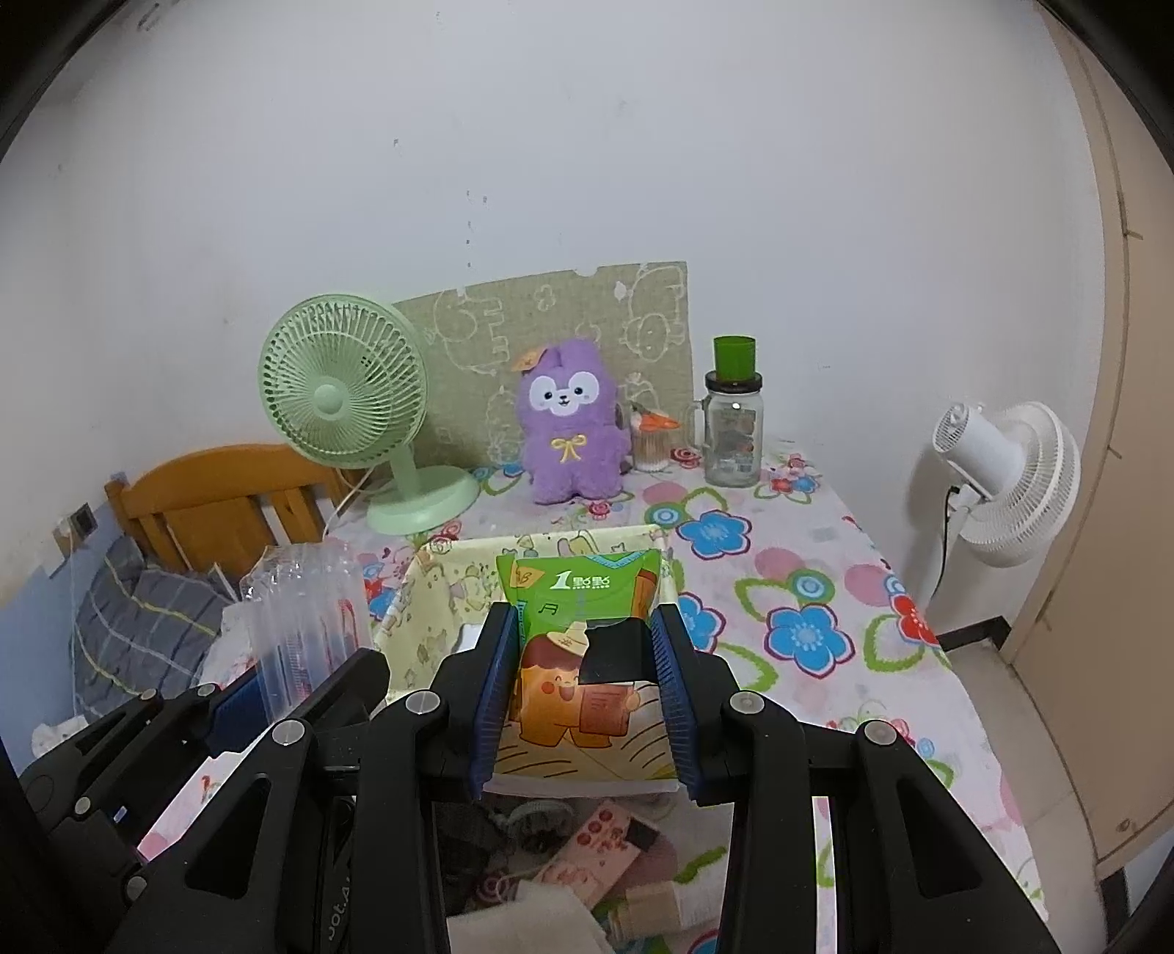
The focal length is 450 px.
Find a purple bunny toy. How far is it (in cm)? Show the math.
Location: (572, 452)
Edges: (522, 426), (615, 416)
Size in the image = sqrt((615 - 522)^2 + (426 - 416)^2) = 94 px
Actual size: about 12.1 cm
Distance from the camera = focal length * actual size / size in the image = 450 * 12.1 / 94 = 57.9 cm
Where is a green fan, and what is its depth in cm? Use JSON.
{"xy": [340, 369], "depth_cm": 40.9}
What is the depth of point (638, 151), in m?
0.471
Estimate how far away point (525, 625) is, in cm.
11.6
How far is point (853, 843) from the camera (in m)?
0.046
